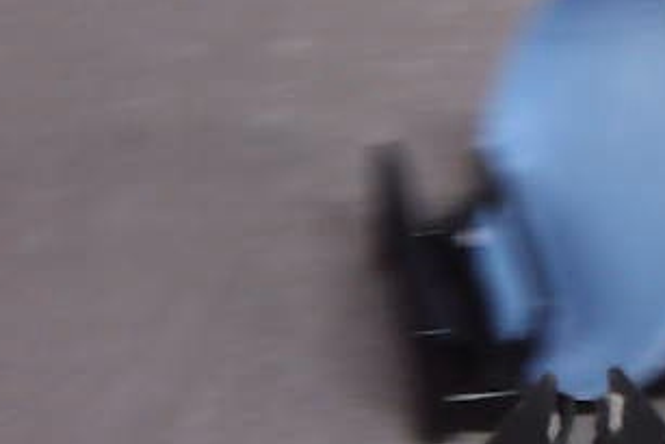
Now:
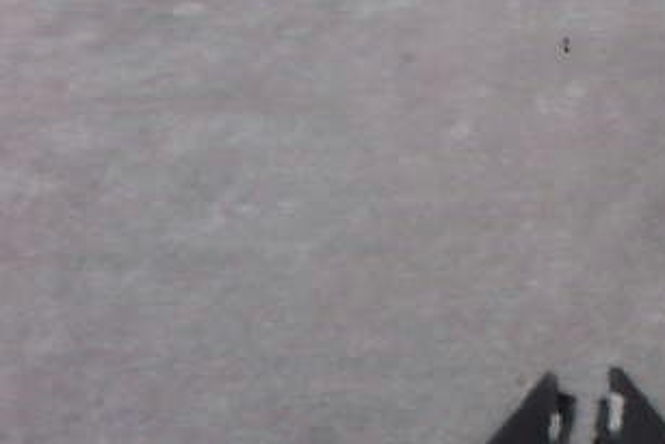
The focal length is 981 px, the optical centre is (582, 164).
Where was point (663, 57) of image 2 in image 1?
[217, 153]
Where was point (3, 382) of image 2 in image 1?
out of view
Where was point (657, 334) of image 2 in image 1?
[194, 435]
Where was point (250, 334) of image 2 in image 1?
out of view
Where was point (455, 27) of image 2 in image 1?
[24, 115]
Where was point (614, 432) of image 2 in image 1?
on the gripper
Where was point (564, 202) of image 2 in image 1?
[126, 316]
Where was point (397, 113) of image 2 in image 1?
out of view
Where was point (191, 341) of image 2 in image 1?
out of view
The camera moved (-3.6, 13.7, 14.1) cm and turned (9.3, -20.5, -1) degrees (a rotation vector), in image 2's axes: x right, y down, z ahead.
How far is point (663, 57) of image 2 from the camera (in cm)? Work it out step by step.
Match in image 1: (217, 153)
Lens distortion: small
With the camera's turn undone = (217, 153) rotated by (-9.3, 20.5, 1) degrees = (581, 308)
Parallax in y = 308 - 57 = 251 px
Pixels from centre = 308 - 164 = 144 px
Depth = (focal length * move down - pixels from centre * move ahead) / parallax = (981 * 13.7 - 144 * 14.1) / 251 = (13439.7 - 2030.4) / 251 = 11409.3 / 251 = 45.5 cm
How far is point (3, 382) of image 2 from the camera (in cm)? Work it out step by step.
Match in image 1: out of view, so can't triangulate
Depth by eye ≈ 30.2 cm
